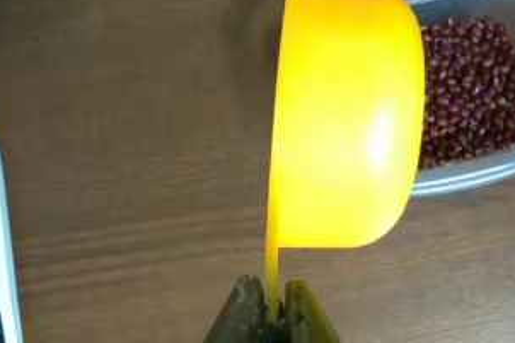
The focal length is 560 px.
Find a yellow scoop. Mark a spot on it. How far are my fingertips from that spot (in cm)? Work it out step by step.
Where the fingertips would meet: pixel (279, 306), depth ≈ 9.5 cm
Yellow scoop: pixel (350, 63), depth ≈ 9.9 cm
Forward = object depth - fingertip depth = 9.9 - 9.5 = 0.4 cm
Right of the fingertips ≈ 1.3 cm
Down from the fingertips ≈ -4.2 cm
Straight-line distance = √(forward² + right² + down²) = √(0.4² + 1.3² + (-4.2)²) = 4.4 cm
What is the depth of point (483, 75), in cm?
35.0
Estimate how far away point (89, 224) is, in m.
0.367
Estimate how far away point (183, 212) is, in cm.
37.0
